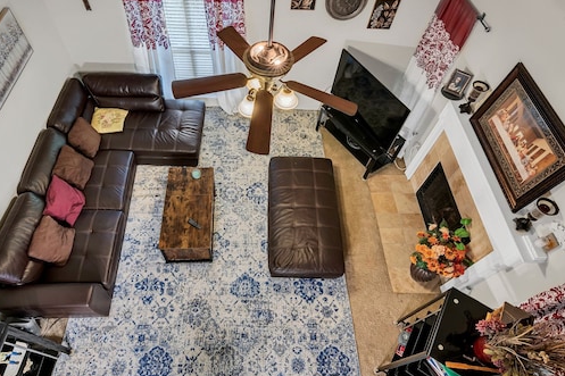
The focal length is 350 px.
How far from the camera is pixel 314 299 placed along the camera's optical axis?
3.67 meters

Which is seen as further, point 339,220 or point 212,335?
point 339,220

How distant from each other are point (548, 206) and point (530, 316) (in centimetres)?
75

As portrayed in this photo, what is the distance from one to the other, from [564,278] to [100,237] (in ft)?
12.5

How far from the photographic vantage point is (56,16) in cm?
386

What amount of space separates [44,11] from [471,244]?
199 inches

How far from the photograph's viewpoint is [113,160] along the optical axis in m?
3.99

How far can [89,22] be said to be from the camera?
3.95 meters

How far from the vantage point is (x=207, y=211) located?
3.68 meters

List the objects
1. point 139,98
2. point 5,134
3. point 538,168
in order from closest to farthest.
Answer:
point 538,168 < point 5,134 < point 139,98

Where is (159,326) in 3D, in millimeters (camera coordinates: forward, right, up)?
(3377, -1194, -1338)

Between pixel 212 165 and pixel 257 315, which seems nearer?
pixel 257 315

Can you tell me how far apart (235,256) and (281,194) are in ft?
2.76

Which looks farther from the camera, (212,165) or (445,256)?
(212,165)

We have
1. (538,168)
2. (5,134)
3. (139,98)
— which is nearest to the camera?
(538,168)

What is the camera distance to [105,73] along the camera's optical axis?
4300 millimetres

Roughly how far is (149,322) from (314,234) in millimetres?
1843

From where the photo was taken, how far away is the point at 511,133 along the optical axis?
2835 millimetres

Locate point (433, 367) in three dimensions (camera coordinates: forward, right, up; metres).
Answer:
(2.60, 1.06, -1.27)

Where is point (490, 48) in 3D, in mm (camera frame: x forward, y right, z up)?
(3214, 1832, 1242)

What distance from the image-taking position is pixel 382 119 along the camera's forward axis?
160 inches

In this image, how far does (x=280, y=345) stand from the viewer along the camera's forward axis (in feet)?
11.1

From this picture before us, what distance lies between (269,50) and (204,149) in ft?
10.2
